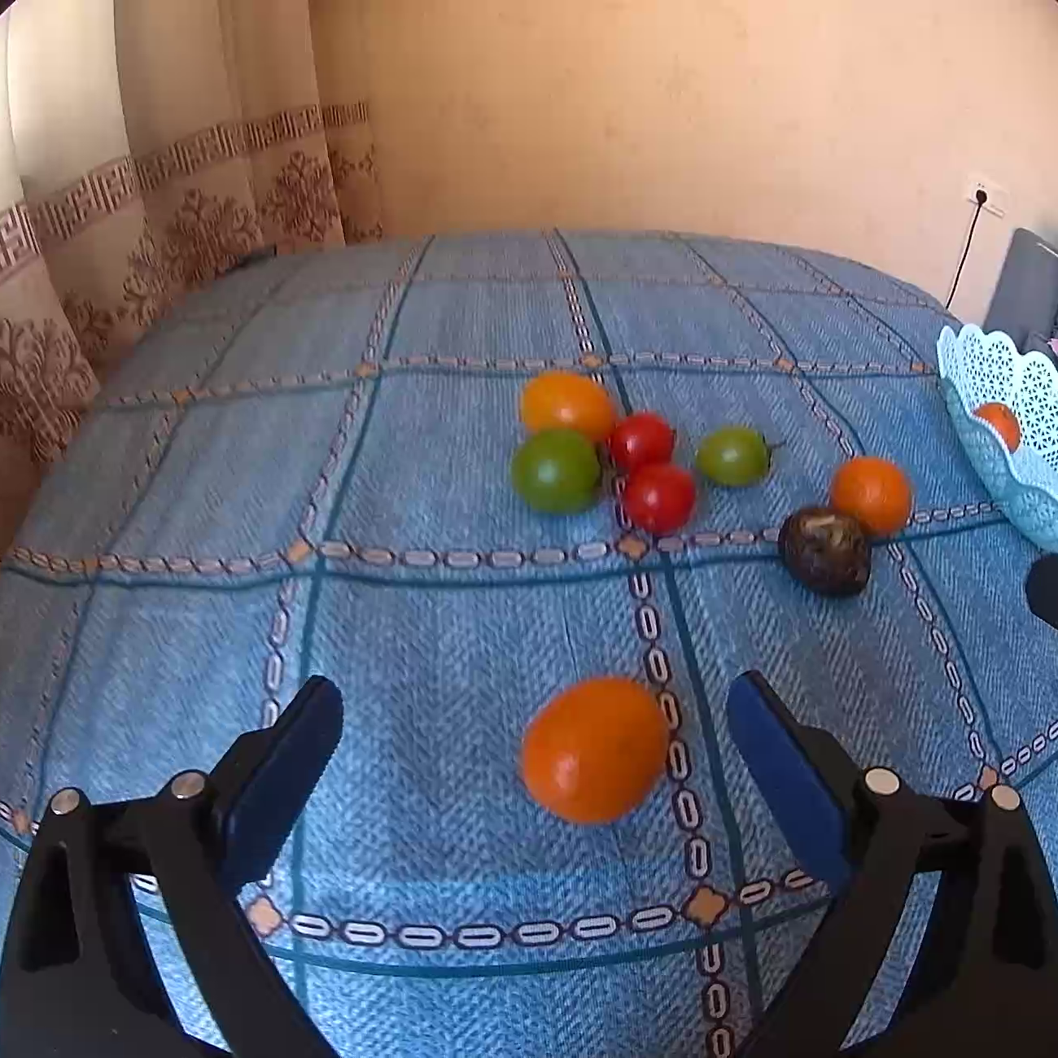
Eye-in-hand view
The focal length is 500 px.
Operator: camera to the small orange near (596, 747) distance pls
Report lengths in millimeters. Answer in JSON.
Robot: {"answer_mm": 114}
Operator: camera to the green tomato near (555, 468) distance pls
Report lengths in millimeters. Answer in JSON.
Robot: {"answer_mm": 181}
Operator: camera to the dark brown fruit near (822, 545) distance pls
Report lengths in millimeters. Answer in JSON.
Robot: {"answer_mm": 164}
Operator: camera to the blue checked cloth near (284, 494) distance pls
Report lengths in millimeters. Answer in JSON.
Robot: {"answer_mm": 200}
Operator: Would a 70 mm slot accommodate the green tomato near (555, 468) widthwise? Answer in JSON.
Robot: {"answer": true}
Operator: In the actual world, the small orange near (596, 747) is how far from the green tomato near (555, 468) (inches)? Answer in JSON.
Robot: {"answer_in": 4.0}
